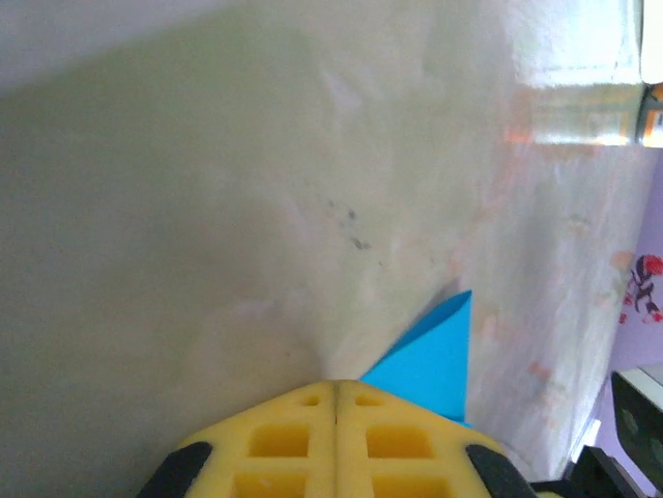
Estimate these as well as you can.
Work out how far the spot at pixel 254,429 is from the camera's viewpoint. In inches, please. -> 3 inches
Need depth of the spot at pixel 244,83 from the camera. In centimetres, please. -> 6 centimetres
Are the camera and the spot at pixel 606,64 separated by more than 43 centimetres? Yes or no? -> no
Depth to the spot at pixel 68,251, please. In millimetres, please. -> 50 millimetres
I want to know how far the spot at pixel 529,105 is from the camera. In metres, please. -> 0.15 metres
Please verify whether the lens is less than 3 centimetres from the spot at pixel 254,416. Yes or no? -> no
